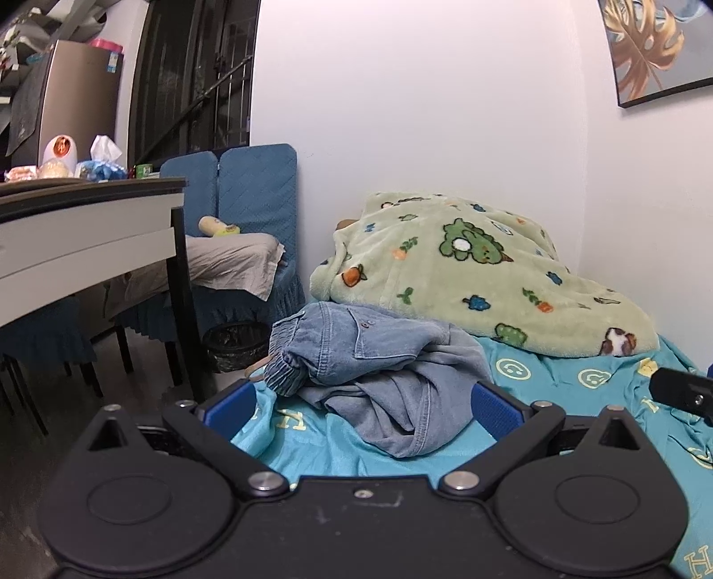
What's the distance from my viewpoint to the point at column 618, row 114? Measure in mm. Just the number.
787

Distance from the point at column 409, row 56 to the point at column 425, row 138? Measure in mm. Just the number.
374

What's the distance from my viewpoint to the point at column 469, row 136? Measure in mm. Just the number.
1134

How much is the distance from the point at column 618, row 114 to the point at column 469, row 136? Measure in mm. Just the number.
621

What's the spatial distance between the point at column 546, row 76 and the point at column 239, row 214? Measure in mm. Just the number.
1418

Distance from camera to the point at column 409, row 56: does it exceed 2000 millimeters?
No

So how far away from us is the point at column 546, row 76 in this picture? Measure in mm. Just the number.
987

